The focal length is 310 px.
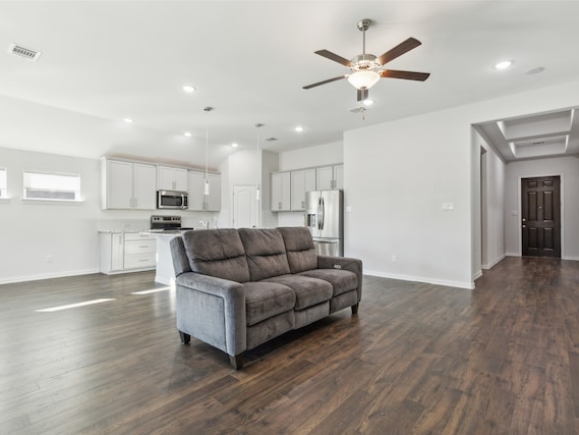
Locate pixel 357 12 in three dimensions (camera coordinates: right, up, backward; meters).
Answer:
(0.57, 1.71, -2.57)

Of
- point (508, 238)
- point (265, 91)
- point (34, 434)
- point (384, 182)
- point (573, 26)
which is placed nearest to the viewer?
point (34, 434)

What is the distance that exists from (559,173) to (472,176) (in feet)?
16.8

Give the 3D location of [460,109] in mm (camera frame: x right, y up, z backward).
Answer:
(2682, 1694, -4828)

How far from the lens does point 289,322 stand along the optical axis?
8.73 feet

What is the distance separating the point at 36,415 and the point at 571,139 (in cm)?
892

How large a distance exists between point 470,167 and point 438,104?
1.10 m

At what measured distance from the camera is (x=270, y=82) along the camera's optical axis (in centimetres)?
390

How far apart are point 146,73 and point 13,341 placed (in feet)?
10.1

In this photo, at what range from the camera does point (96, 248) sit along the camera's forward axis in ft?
20.3

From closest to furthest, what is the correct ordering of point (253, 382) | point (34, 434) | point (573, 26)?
point (34, 434) → point (253, 382) → point (573, 26)

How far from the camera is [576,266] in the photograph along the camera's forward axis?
673cm

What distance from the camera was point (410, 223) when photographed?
210 inches

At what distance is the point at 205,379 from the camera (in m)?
2.11

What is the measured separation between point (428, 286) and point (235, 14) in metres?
4.47

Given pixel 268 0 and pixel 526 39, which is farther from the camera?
pixel 526 39

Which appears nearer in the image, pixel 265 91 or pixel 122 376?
pixel 122 376

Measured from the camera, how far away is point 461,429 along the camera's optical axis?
5.30 feet

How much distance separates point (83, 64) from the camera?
3388 millimetres

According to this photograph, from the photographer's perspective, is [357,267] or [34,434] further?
[357,267]

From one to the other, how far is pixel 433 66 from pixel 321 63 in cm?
130

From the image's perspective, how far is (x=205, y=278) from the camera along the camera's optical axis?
2484 mm

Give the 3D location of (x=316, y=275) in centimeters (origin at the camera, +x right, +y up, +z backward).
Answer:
(29, -62, -330)
